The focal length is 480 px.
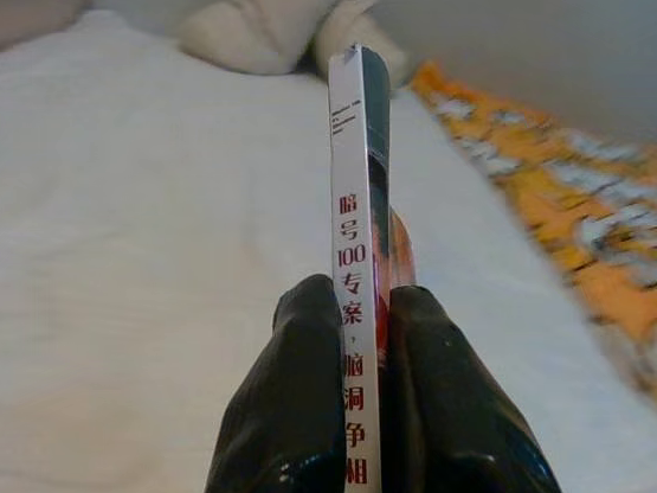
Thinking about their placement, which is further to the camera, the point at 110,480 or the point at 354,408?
the point at 110,480

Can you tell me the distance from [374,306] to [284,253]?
0.387 metres

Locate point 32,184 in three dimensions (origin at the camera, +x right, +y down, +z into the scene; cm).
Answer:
(-28.3, -5.9, 45.5)

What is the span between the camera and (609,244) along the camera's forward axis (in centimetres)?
66.4

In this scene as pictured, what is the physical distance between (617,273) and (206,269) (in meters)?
0.489

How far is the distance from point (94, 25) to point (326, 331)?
1.094 m

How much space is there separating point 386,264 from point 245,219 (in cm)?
42.1

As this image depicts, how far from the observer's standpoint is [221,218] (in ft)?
1.603

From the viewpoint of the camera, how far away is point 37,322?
31.8cm

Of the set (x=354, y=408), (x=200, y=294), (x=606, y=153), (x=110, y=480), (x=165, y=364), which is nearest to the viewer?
(x=354, y=408)

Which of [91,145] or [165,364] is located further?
[91,145]

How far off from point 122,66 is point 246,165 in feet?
1.294

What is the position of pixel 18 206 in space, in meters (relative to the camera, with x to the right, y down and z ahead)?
(-0.273, -0.035, 0.419)

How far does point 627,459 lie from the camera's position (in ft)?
1.146

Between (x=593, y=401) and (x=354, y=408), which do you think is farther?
(x=593, y=401)

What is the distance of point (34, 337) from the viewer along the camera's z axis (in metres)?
0.308

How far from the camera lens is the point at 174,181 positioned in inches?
20.73

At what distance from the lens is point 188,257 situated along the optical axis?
1.386 feet

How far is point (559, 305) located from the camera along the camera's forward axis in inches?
20.00

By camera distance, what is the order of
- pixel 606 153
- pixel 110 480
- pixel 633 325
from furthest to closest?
pixel 606 153 → pixel 633 325 → pixel 110 480

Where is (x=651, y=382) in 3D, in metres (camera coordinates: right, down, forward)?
(0.283, 0.119, 0.421)

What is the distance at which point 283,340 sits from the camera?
70 millimetres

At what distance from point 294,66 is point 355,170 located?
101.3 cm
